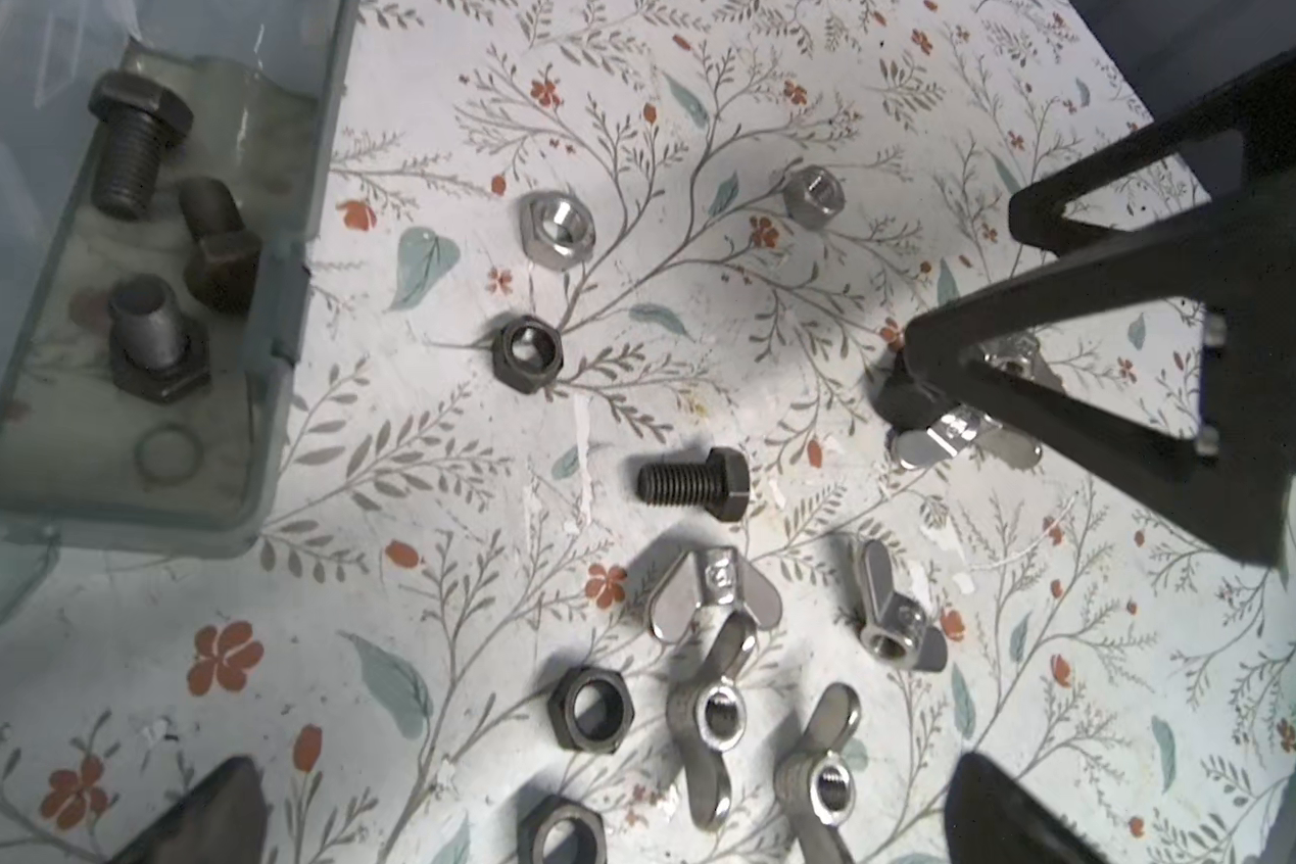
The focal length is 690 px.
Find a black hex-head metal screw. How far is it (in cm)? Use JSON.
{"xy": [149, 118], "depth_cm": 18.9}
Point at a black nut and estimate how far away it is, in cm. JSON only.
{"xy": [598, 736], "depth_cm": 19.2}
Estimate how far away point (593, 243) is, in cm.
24.8
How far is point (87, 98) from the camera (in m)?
0.188
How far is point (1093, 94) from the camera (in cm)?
47.7
